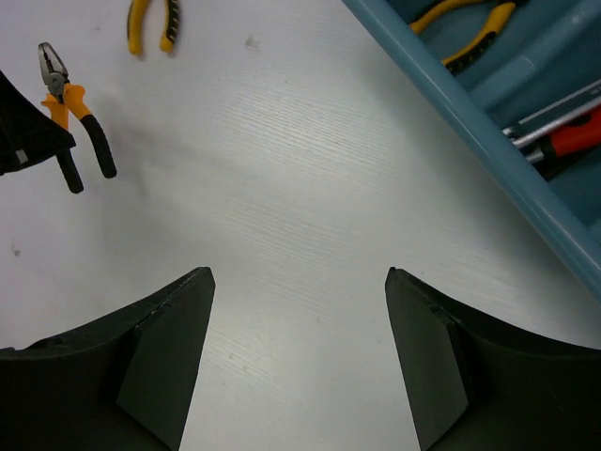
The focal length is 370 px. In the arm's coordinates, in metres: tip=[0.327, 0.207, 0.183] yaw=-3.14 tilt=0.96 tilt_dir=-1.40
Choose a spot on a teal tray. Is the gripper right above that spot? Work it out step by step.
Teal tray: at (488, 132)
Spot straight below the gripper: (349, 265)
Gap right in the image: about 0.094 m
Gap up in the image: about 0.080 m
Image right, in the arm's axes = (cos(yaw), sin(yaw)) = (cos(-3.14), sin(-3.14)) = (-1.000, -0.002)
Image up, in the arm's axes = (-sin(yaw), cos(yaw)) = (0.002, -1.000)
Move = gap right * image right + gap up * image up = 0.094 * (-1.000, -0.002) + 0.080 * (0.002, -1.000) = (-0.094, -0.080) m
Goal = tip + move = (0.327, 0.207) + (-0.094, -0.080) = (0.233, 0.127) m
Length of the move = sqrt((-0.094)^2 + (-0.080)^2) = 0.123 m
Lined up (within 0.02 m)? 0.123 >= 0.02, so no
